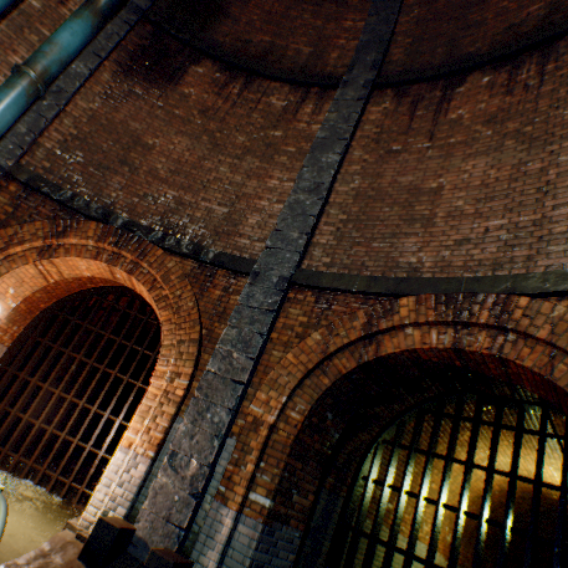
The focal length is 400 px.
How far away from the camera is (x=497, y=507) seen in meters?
12.3

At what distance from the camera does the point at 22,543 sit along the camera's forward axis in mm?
4756

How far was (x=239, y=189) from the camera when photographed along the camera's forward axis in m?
7.76

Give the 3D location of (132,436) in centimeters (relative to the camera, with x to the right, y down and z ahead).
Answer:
(-223, 224, 556)

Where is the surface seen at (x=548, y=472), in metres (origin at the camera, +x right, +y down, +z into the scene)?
(5.86, 4.24, 9.42)

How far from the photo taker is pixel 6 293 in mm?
6562

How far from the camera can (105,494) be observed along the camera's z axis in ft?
17.0

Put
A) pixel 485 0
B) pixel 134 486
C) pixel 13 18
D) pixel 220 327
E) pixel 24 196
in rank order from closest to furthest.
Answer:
pixel 134 486 → pixel 220 327 → pixel 24 196 → pixel 13 18 → pixel 485 0

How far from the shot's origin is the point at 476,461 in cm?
985

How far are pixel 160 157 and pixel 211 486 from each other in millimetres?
6170

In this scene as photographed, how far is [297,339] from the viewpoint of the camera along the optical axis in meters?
5.87

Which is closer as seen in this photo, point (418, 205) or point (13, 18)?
point (418, 205)

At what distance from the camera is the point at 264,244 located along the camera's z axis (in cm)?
703

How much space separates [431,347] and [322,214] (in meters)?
3.10

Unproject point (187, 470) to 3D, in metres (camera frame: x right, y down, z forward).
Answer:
(-1.27, 2.42, 4.99)

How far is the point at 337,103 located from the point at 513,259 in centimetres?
502

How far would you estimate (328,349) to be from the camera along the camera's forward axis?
5473 millimetres

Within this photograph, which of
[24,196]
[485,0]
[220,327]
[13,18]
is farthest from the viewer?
[485,0]

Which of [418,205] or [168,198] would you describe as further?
[168,198]

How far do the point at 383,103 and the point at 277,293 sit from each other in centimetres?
482

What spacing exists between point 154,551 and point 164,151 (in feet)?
22.7

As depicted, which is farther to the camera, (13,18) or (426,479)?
(13,18)

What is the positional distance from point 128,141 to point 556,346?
25.4 ft
